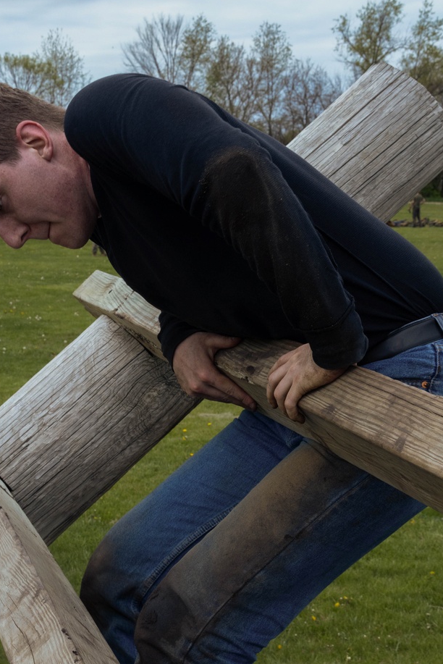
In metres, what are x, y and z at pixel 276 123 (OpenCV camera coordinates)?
(3.07, -11.70, 51.40)

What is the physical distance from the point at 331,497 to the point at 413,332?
432mm

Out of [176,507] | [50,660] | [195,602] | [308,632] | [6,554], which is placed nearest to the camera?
[50,660]

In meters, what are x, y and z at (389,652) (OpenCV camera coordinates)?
(0.93, 1.77, 5.08)

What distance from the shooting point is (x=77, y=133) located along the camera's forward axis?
1.89 m

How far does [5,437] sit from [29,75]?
55267mm

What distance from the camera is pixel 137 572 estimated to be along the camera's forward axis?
224 centimetres

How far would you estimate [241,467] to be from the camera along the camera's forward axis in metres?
2.34

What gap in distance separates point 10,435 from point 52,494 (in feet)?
0.64

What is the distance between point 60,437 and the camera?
8.01 feet

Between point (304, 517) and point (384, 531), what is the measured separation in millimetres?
267

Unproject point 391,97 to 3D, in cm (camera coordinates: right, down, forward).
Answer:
(46, -63, 244)

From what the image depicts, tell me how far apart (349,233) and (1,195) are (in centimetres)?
80

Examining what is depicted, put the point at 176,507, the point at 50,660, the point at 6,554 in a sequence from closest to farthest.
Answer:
the point at 50,660 → the point at 6,554 → the point at 176,507

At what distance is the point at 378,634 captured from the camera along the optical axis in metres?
5.31

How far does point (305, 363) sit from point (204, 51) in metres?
46.4

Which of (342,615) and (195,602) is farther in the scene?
(342,615)

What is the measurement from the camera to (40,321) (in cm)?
1530

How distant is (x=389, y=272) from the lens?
6.74 feet

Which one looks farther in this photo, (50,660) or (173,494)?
(173,494)

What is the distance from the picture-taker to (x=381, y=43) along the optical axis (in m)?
47.7

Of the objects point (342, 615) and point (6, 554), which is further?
point (342, 615)

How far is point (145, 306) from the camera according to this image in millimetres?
2424
